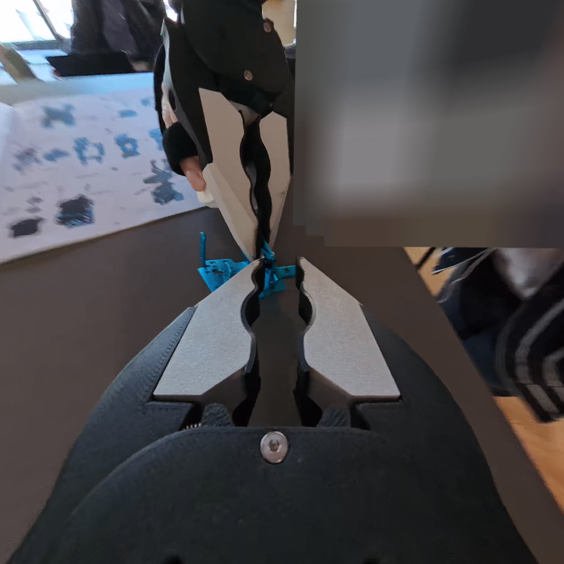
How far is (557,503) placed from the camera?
12.8 cm

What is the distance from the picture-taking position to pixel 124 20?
1.280m

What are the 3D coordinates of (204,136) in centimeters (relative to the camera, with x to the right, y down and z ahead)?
(-4.4, -8.3, 13.4)

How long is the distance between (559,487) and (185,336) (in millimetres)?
1599

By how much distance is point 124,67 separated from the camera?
1046 mm

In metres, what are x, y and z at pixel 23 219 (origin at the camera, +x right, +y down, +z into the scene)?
(-0.238, -0.058, 0.218)

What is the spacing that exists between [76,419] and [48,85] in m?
0.486

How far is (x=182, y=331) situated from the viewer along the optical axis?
0.276ft

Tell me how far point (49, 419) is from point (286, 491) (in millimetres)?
176

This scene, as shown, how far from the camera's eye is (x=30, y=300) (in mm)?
179

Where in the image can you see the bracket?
(270, 274)

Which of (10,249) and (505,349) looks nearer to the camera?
(10,249)

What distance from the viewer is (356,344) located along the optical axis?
79 mm

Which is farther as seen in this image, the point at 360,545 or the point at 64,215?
the point at 64,215

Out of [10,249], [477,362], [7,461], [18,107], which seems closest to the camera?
[7,461]

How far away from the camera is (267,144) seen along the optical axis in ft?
0.523

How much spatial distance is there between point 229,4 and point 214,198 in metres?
0.112

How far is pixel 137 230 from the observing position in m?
0.218
